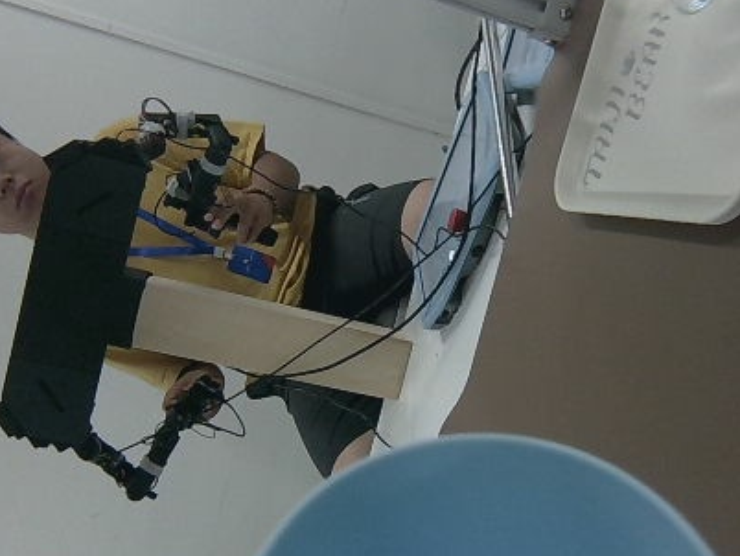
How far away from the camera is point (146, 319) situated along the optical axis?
1.215 m

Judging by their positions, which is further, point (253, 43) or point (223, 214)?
point (253, 43)

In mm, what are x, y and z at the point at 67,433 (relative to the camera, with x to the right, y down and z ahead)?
(-420, 217, 1213)

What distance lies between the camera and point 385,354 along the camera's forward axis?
4.138 feet

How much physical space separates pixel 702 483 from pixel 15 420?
1.056 metres

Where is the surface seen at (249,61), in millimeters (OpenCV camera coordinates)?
(-332, -598, 2427)

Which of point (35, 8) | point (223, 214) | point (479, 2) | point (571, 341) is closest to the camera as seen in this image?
point (571, 341)

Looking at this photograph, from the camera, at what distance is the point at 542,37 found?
2.091 ft

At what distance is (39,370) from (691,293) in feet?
3.295

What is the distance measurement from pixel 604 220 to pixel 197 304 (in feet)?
2.699

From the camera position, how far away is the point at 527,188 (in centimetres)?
64.2

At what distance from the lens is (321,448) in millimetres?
1490

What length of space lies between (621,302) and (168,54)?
2.140 meters

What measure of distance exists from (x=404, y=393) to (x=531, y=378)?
70.7 centimetres

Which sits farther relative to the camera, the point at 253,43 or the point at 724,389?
the point at 253,43

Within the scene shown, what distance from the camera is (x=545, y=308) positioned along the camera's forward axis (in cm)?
55.3

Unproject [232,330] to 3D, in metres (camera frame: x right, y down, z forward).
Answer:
(-0.195, 0.075, 1.234)

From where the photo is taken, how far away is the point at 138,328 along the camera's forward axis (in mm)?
1214

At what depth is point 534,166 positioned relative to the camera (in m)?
0.635

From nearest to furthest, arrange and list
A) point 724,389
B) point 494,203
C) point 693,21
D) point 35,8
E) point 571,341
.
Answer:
point 724,389 < point 693,21 < point 571,341 < point 494,203 < point 35,8

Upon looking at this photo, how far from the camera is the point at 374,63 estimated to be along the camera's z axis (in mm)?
2490

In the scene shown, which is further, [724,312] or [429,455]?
[724,312]

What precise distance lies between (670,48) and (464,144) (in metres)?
0.666
